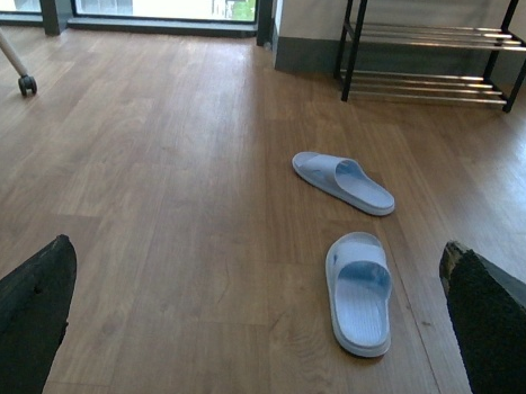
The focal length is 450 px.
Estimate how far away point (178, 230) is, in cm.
83.5
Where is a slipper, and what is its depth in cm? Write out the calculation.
Location: (338, 176)
Edge pixels: (297, 154), (394, 204)
Size in the image = sqrt((394 - 297)^2 + (204 - 154)^2) = 109 px
Real size: about 22.7 cm
Depth = focal length * real size / size in the image = 450 * 22.7 / 109 = 93.7 cm
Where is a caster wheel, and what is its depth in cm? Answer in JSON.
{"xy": [27, 83], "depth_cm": 132.5}
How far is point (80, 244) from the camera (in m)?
0.795
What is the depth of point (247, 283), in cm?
73.3
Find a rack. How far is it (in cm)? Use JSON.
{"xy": [443, 88], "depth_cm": 142.5}
